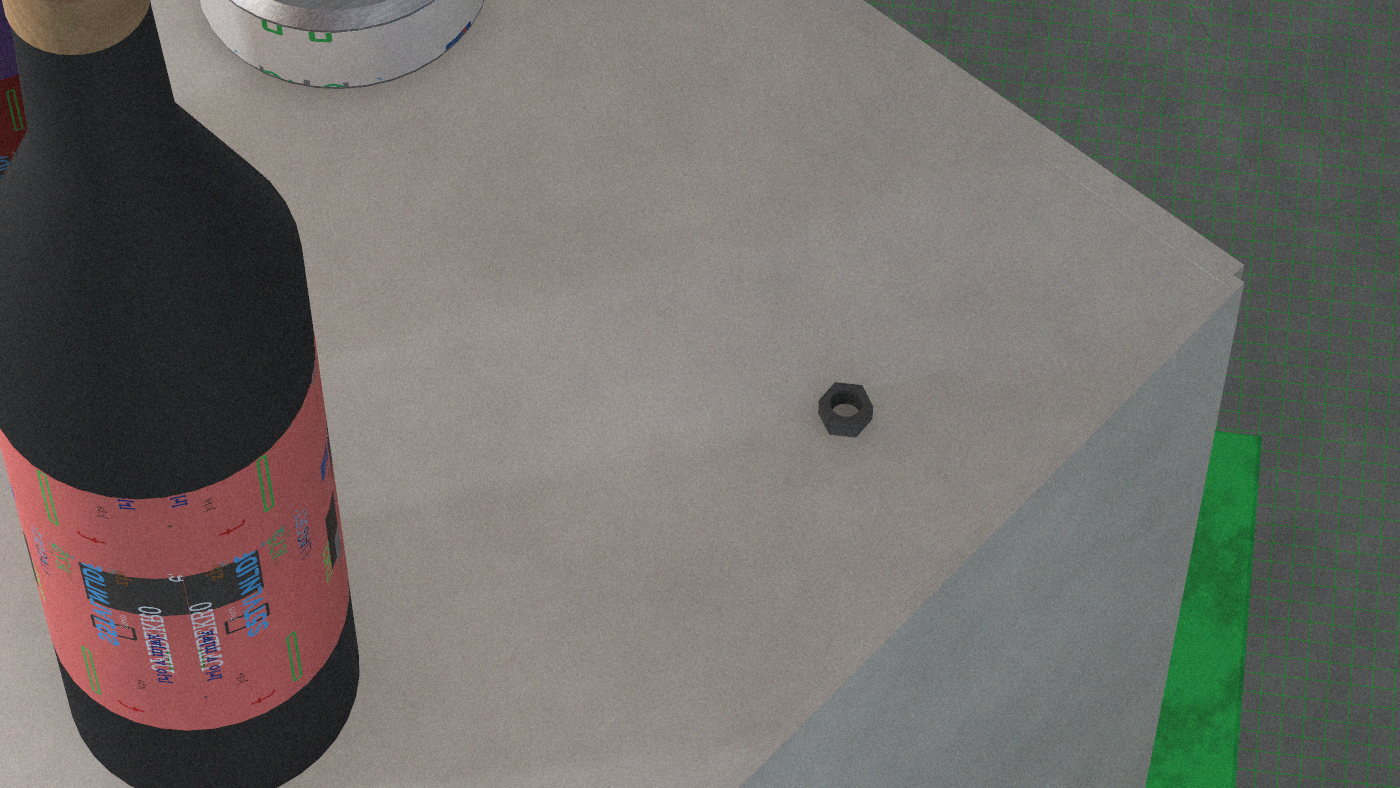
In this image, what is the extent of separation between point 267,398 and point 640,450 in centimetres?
20.9

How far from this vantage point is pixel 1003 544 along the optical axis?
112.1 centimetres

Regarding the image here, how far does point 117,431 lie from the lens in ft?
3.001

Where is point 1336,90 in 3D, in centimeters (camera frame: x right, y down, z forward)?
(43.0, -20.5, 281.5)

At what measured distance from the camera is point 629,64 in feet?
3.914

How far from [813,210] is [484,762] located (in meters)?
0.194

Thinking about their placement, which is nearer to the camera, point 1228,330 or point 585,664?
point 585,664

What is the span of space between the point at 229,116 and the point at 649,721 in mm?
229

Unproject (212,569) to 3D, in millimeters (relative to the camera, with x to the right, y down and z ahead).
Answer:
(-113, 41, 969)

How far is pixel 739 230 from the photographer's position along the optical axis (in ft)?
3.811

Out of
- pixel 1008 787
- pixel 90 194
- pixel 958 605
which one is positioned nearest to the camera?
pixel 90 194

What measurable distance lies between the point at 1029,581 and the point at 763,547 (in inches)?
3.67

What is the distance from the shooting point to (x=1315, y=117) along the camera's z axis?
110.33 inches

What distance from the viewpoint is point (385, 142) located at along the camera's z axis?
1178 mm

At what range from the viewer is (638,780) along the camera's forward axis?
1.069 meters

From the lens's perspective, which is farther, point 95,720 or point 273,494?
point 95,720

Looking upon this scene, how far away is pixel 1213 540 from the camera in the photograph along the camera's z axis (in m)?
1.765
